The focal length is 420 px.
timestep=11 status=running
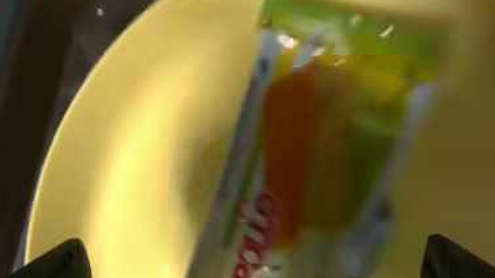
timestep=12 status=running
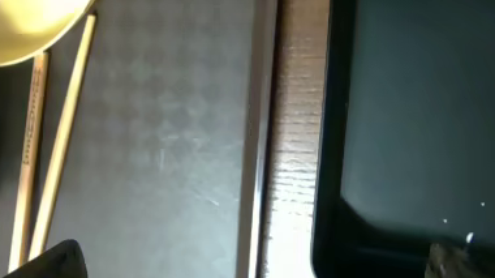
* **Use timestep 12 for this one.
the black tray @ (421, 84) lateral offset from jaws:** right by 84 millimetres
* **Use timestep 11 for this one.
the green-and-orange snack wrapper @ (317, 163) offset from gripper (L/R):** right by 18 millimetres
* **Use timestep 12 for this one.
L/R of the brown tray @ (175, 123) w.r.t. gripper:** left
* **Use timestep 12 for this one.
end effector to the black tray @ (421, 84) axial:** 124 millimetres
